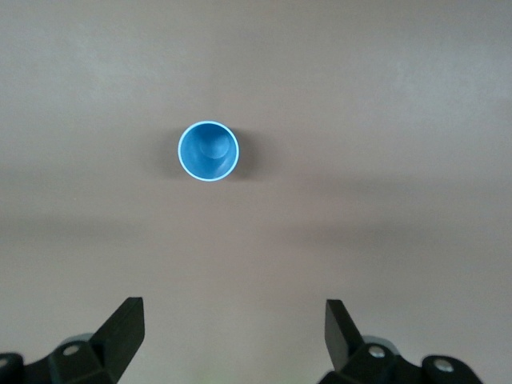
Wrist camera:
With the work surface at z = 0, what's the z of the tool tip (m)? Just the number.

0.363

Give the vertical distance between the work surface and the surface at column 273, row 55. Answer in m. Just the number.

0.000

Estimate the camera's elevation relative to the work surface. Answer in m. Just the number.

0.506

